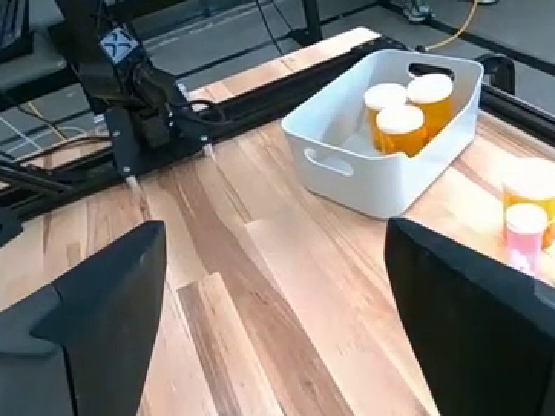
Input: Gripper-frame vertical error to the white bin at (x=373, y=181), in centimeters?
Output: Move the gripper 12.8 cm down.
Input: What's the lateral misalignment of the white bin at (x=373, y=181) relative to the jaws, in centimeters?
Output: My estimate is 11.6 cm to the right.
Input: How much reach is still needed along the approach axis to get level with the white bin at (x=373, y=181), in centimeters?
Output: Around 32.2 cm forward.
